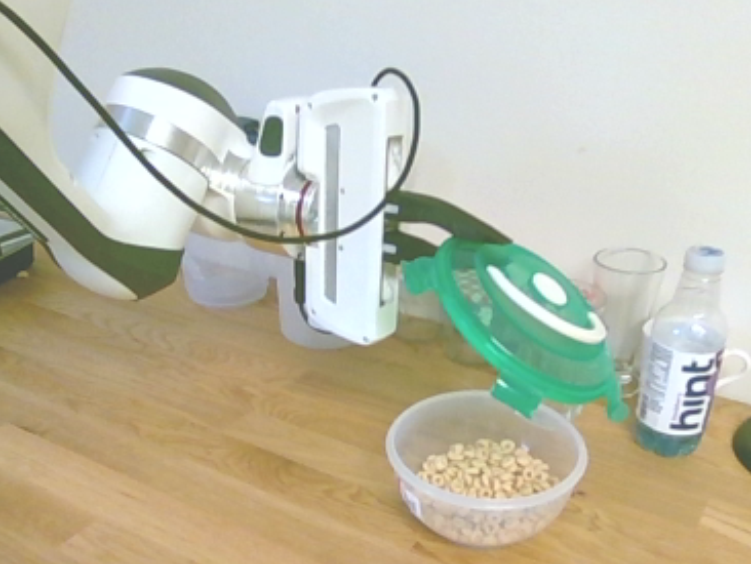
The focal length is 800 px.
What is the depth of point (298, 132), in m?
0.612
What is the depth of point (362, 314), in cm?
65.0
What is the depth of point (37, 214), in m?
0.507
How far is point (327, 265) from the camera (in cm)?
65.6
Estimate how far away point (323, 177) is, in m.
0.628
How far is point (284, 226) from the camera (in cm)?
64.0
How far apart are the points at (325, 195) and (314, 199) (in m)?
0.009
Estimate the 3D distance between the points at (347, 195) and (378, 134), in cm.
5.5
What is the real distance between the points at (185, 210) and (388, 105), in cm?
17.3
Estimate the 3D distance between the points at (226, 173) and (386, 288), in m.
0.159
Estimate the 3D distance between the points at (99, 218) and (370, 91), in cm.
21.1
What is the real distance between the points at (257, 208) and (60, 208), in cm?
16.9
